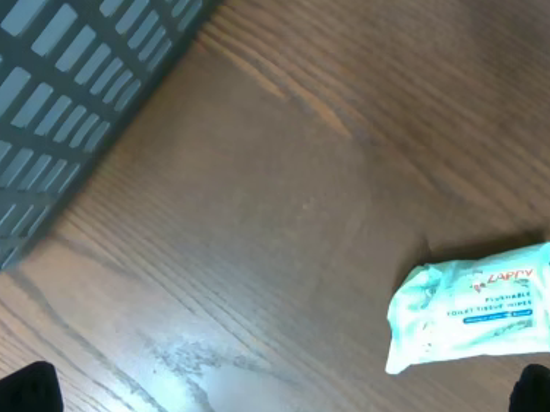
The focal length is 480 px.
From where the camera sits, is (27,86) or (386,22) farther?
(386,22)

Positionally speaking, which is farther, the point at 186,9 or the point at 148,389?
the point at 148,389

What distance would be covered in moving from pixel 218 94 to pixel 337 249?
0.507 ft

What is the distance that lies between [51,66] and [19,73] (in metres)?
0.020

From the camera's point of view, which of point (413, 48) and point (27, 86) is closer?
point (27, 86)

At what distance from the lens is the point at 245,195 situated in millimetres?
375

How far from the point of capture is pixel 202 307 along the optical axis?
370 millimetres

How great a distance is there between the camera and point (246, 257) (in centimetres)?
37.1

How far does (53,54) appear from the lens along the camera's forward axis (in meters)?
0.229

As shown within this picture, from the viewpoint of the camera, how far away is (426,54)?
37.5 cm

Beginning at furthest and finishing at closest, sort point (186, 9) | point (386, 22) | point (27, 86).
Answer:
1. point (386, 22)
2. point (186, 9)
3. point (27, 86)

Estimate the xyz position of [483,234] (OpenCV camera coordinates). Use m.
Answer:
(0.160, 0.022, 0.360)

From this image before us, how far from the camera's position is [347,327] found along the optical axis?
1.185ft

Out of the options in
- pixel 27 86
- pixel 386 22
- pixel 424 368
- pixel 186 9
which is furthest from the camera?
pixel 386 22

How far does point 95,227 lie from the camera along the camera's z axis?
1.248 ft

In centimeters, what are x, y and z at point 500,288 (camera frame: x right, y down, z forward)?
(16.0, 5.9, 33.1)

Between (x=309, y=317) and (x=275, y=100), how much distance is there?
0.567ft

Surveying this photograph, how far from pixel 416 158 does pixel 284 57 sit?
13.1 cm

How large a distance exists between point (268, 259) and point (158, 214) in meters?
0.094

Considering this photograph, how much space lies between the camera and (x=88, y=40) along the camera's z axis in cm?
24.7

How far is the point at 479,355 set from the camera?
1.160ft

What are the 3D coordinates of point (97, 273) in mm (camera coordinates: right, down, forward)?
(-141, 54, 377)

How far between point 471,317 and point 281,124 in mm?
202
